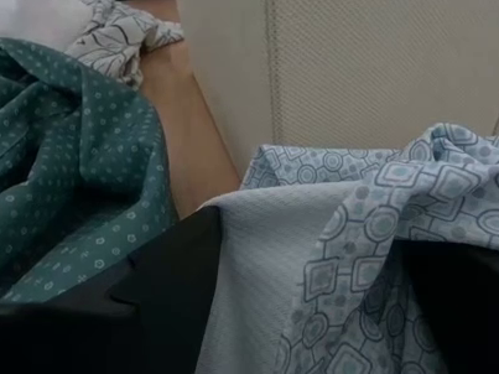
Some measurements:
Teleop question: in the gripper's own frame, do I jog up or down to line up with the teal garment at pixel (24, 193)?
down

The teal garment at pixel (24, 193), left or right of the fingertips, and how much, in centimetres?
left: 12.9cm

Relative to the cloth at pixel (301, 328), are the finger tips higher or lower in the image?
higher

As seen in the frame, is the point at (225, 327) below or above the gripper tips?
below

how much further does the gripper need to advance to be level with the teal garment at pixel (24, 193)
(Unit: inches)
2.8in

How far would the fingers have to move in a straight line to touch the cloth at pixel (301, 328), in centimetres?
3.3cm

